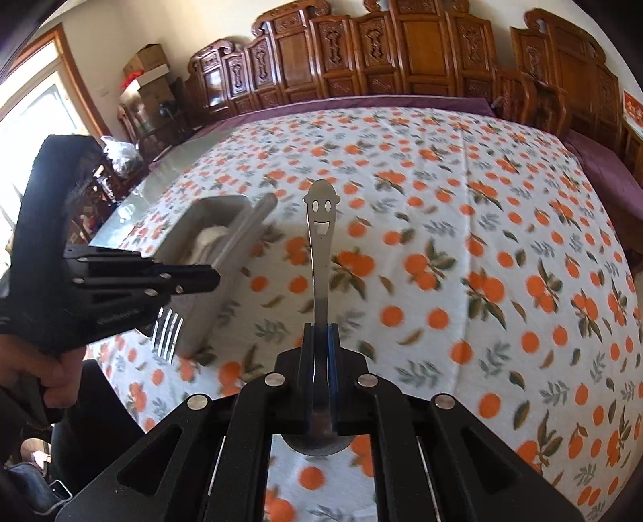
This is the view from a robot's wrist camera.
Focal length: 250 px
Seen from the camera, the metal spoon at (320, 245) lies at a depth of 12.9 centimeters.
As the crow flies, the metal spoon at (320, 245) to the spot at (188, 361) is 21.0 centimeters.
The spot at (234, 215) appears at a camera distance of 33.7 centimeters.
